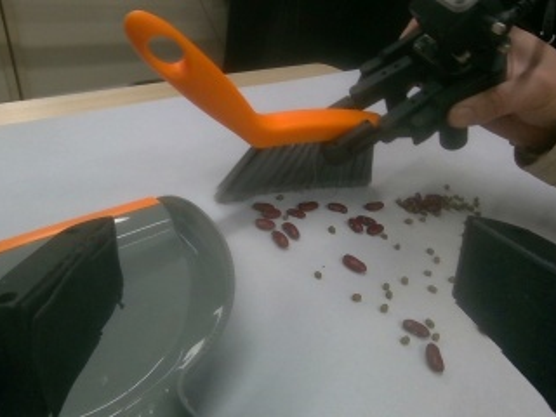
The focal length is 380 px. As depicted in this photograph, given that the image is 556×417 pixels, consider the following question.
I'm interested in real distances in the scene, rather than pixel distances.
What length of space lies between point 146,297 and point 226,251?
0.053m

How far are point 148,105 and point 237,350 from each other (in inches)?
12.15

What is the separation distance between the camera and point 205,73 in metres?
0.203

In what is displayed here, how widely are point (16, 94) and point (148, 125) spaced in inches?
46.85

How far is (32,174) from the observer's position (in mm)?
273

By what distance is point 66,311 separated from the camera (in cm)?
6.5

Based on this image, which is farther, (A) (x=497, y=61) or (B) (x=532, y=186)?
(B) (x=532, y=186)

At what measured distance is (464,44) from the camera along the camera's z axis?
0.245 meters

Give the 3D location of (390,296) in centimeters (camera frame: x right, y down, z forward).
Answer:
(6.9, 5.5, 24.1)

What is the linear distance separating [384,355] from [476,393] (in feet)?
0.156

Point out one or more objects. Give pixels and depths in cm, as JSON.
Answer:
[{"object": "dustpan", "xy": [167, 287], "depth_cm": 21.2}, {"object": "brush", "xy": [228, 96], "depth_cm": 21.7}]

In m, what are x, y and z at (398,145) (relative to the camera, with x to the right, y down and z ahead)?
(0.135, -0.072, 0.438)

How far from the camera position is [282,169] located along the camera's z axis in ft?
0.973

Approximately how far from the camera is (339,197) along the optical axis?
325 mm

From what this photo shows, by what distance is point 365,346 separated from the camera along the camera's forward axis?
0.685ft

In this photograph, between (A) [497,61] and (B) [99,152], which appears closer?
(A) [497,61]

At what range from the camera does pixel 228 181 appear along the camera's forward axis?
289 mm

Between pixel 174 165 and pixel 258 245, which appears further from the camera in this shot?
pixel 174 165
